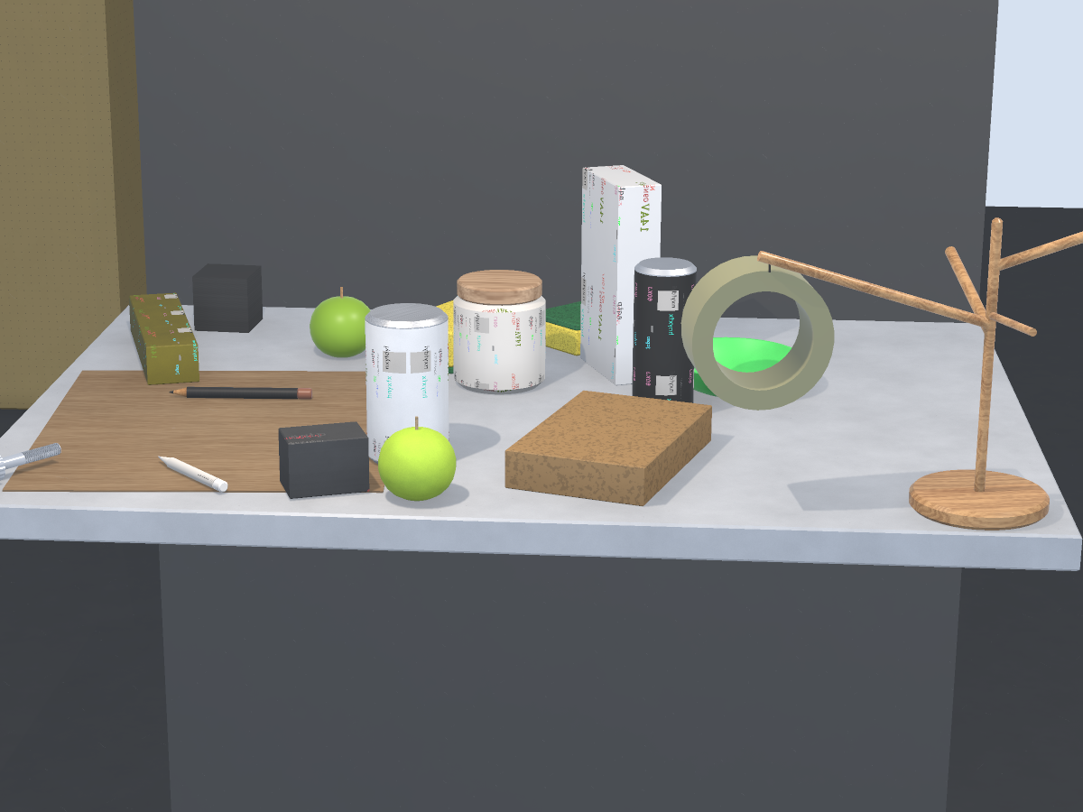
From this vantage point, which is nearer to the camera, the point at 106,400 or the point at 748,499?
the point at 748,499

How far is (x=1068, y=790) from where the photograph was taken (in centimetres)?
289.7

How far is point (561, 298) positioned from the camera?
2388 mm

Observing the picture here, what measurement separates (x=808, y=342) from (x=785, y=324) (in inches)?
21.98

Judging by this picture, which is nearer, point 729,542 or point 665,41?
point 729,542

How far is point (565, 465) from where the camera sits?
5.683 feet

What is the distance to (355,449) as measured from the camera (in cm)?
172.9

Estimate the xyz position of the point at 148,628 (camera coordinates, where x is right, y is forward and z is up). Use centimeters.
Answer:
(-59.3, 339.1, -33.6)

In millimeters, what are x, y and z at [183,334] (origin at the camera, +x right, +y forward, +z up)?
(-326, 2045, 65)

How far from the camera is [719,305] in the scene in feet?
5.40

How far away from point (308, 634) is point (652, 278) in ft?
2.67

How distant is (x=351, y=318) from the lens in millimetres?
2080

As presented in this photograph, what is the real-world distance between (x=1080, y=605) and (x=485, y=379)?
5.853 feet

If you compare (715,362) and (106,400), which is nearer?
(715,362)

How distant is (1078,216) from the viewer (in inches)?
244.77

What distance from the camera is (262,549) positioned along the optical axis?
249.6 centimetres

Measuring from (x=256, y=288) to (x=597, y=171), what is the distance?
15.26 inches
